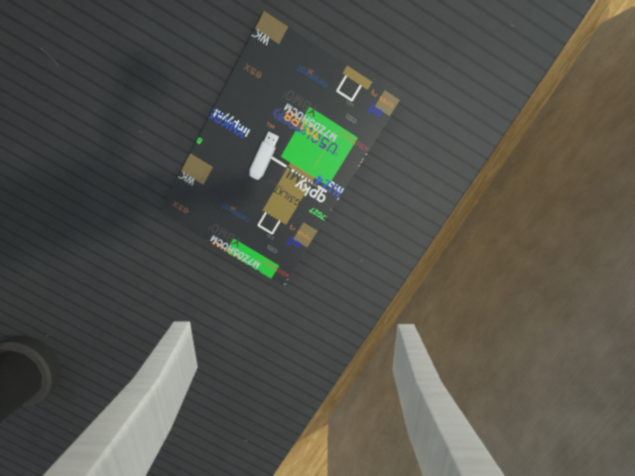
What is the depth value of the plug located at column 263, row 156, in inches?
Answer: The camera is separated from the plug located at column 263, row 156 by 15.1 inches.
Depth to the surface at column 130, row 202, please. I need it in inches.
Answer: From where the picture was taken, the surface at column 130, row 202 is about 16.7 inches away.
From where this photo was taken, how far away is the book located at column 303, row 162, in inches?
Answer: Along the camera's viewing axis, the book located at column 303, row 162 is 15.5 inches out.
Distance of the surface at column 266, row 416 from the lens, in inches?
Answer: The distance between the lens and the surface at column 266, row 416 is 18.7 inches.
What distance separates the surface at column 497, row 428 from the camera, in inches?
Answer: From the lens, the surface at column 497, row 428 is about 23.3 inches away.
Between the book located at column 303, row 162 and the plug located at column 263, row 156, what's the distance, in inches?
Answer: A string stretched from the book located at column 303, row 162 to the plug located at column 263, row 156 would measure 1.7 inches.
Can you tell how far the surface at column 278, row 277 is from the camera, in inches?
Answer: The surface at column 278, row 277 appears at a camera distance of 16.6 inches.
